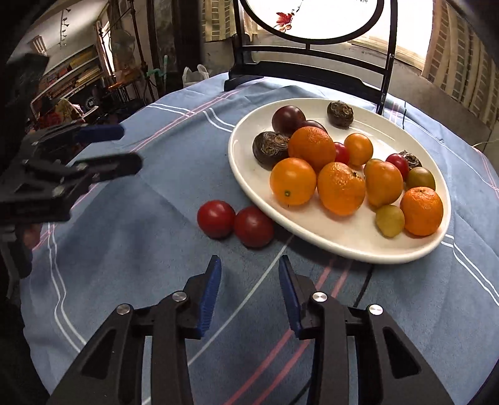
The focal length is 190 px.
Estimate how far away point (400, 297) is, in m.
0.11
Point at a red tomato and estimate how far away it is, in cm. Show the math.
Pixel: (215, 215)
Opposite edges: (212, 238), (219, 200)
Size in the image = √((219 − 212)² + (238 − 200)²) = 39 px
True size ≈ 3.0 cm
Distance = focal length × true size ÷ size in the image = 190 × 3.0 ÷ 39 = 14.6 cm
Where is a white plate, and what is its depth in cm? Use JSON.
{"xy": [354, 236], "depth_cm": 13.7}
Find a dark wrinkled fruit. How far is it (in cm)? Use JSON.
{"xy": [340, 113], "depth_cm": 22.3}
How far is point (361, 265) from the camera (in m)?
0.13
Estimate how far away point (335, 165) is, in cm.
13.6
